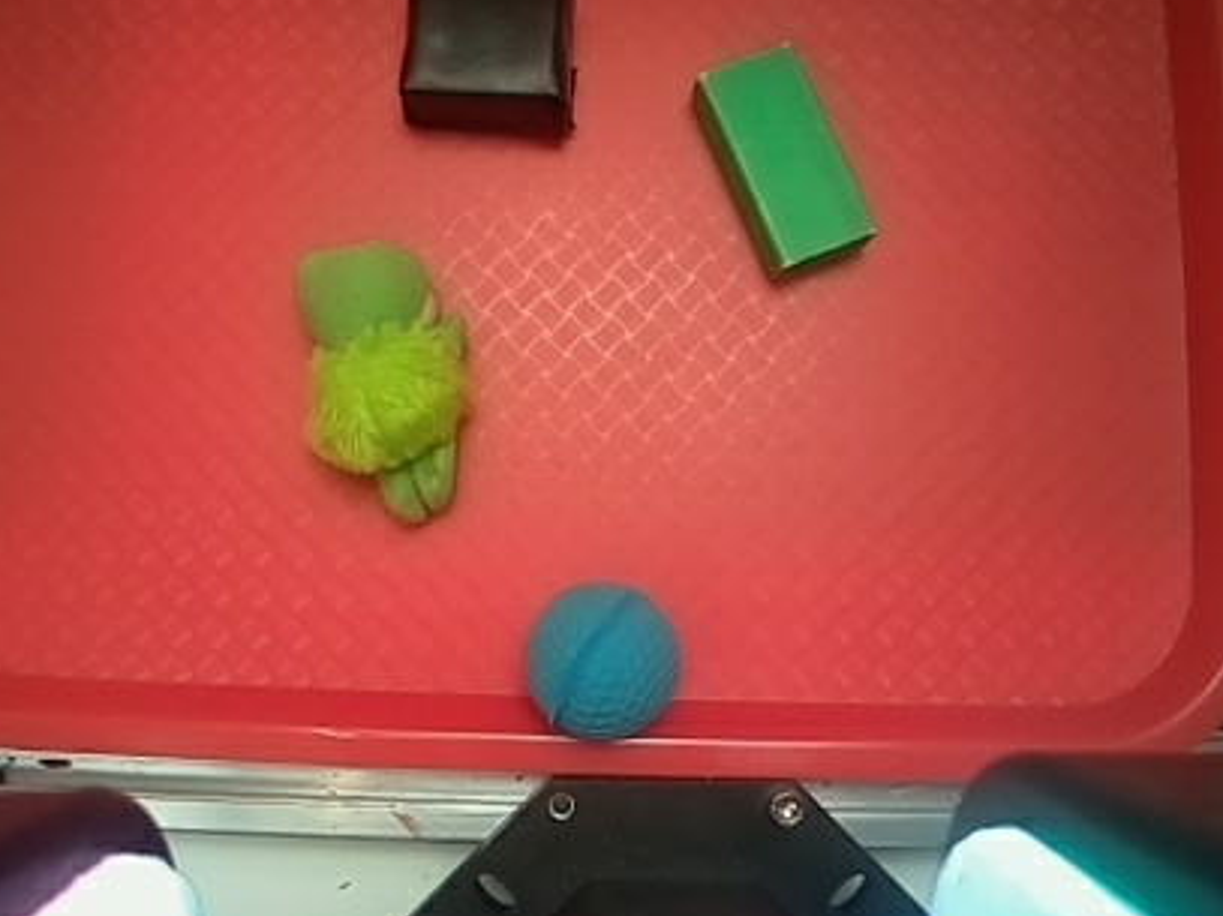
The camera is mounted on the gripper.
Input: For a two-finger grasp, how wide is the blue ball at (599, 653) in mm?
Output: 38 mm
